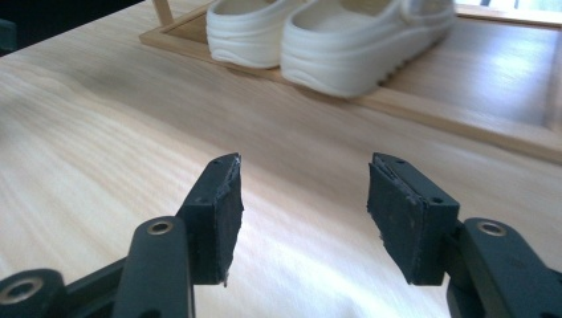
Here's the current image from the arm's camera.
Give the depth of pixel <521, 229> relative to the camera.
15.5cm from the camera.
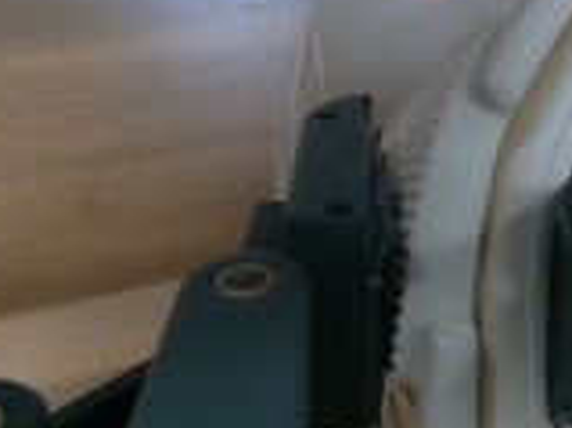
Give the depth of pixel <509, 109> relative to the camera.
8.3cm from the camera.
